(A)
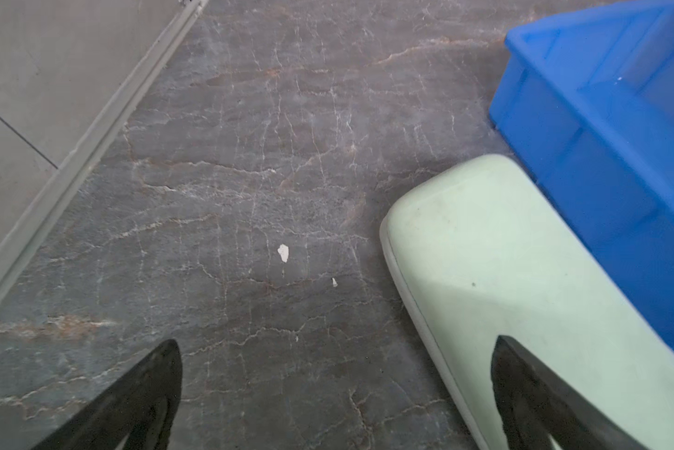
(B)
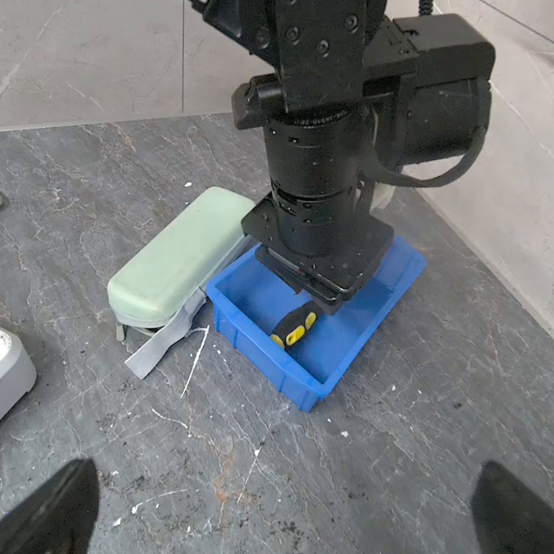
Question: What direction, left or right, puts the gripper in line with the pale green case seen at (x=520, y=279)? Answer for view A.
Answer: right

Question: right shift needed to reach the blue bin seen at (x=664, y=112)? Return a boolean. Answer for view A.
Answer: true

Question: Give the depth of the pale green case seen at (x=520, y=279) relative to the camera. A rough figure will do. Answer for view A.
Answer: 13 cm

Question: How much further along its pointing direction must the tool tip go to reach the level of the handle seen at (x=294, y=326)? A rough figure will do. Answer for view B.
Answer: 23 cm

